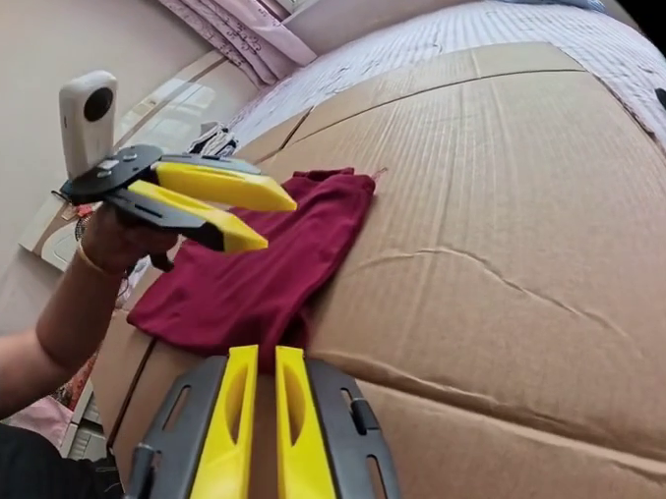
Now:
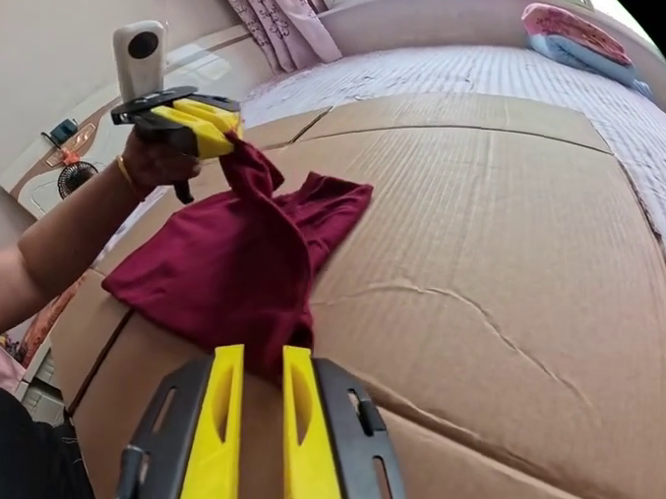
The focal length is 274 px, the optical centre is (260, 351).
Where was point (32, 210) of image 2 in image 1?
[57, 264]
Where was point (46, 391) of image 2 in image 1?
[93, 429]
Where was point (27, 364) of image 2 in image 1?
[73, 407]
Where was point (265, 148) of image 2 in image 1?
[258, 161]
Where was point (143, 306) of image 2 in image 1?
[163, 333]
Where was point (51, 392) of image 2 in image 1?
[97, 429]
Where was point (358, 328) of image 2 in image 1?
[351, 309]
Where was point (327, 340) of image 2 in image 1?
[322, 327]
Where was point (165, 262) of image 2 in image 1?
[179, 288]
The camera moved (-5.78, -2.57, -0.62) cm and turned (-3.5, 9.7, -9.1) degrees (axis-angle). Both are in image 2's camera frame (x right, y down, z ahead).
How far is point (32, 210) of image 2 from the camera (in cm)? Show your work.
Match in image 1: (57, 264)
Lens distortion: too large to triangulate
Estimated depth ~ 139.7 cm
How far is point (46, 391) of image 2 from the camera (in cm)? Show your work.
Match in image 1: (93, 429)
Lens distortion: too large to triangulate
Estimated depth ~ 148.7 cm
